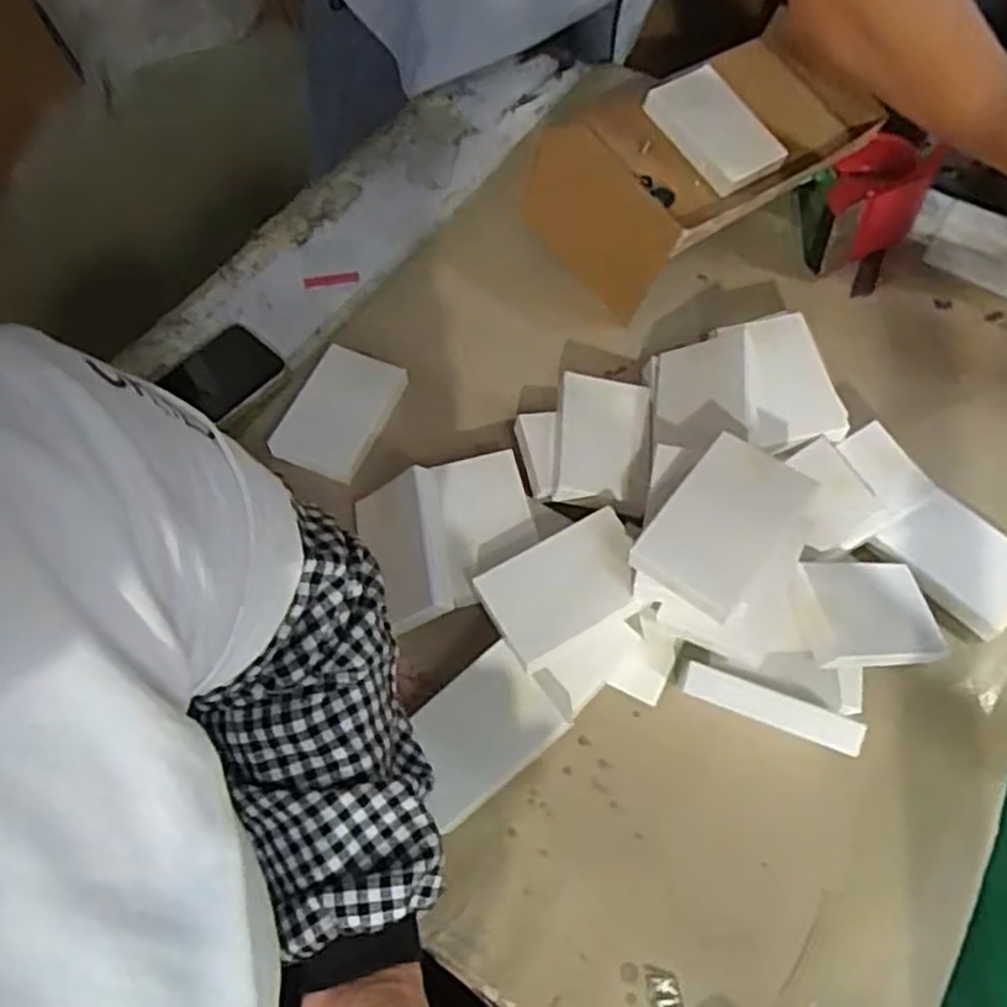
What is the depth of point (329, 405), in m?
0.651
